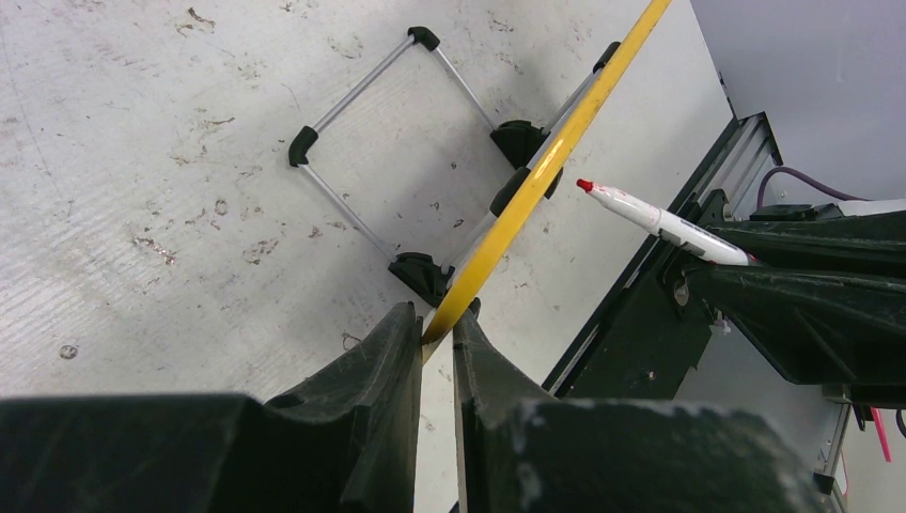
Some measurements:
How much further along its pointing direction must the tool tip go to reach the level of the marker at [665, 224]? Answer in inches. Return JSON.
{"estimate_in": 1.4}
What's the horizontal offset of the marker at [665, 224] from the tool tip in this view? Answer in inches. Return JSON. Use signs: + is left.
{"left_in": -3.3}
